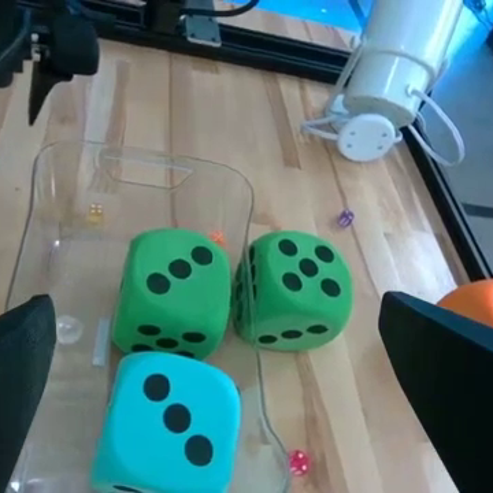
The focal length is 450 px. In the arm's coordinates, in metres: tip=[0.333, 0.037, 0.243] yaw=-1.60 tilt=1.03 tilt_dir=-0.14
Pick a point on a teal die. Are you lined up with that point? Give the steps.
Teal die: pixel (170, 430)
Where the gripper would land if lowered straight down: (149, 470)
Error right in the picture ≈ 0.010 m
Error up in the picture ≈ 0.021 m
Picture right, in the arm's axes = (cos(yaw), sin(yaw)) = (cos(-1.60), sin(-1.60)) = (-0.029, -1.000)
Picture up, in the arm's axes = (-sin(yaw), cos(yaw)) = (1.000, -0.029)
Move = error right * picture right + error up * picture up = 0.010 * (-0.029, -1.000) + 0.021 * (1.000, -0.029) = (0.021, -0.011) m
Goal = tip + move = (0.333, 0.037) + (0.021, -0.011) = (0.354, 0.026) m
Distance to move = sqrt(0.021^2 + (-0.011)^2) = 0.024 m
Lined up (within 0.02 m)? 0.024 >= 0.02, so no
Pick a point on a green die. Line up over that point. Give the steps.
Green die: pixel (173, 303)
Where the gripper would land if lowered straight down: (149, 470)
Error right in the picture ≈ 0.010 m
Error up in the picture ≈ 0.105 m
Picture right, in the arm's axes = (cos(yaw), sin(yaw)) = (cos(-1.60), sin(-1.60)) = (-0.029, -1.000)
Picture up, in the arm's axes = (-sin(yaw), cos(yaw)) = (1.000, -0.029)
Move = error right * picture right + error up * picture up = 0.010 * (-0.029, -1.000) + 0.105 * (1.000, -0.029) = (0.105, -0.013) m
Goal = tip + move = (0.333, 0.037) + (0.105, -0.013) = (0.438, 0.024) m
Distance to move = sqrt(0.105^2 + (-0.013)^2) = 0.106 m
Already lined up (within 0.02 m)? 0.106 >= 0.02, so no
